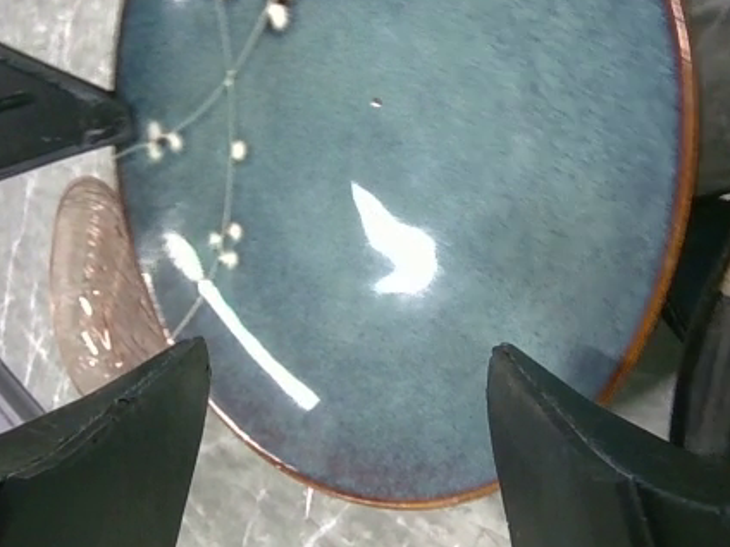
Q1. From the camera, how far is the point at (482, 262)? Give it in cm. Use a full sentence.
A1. The point at (482, 262) sits 18.4 cm from the camera.

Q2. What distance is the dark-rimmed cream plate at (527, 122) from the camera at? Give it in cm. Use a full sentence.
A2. The dark-rimmed cream plate at (527, 122) sits 16.7 cm from the camera.

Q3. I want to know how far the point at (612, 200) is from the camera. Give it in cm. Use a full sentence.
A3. From the viewpoint of this photo, the point at (612, 200) is 14.8 cm away.

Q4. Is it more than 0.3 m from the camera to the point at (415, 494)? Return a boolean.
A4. False

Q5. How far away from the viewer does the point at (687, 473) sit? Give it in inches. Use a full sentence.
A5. From where the picture was taken, the point at (687, 473) is about 3.0 in away.

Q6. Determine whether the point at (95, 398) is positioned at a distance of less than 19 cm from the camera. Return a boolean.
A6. True

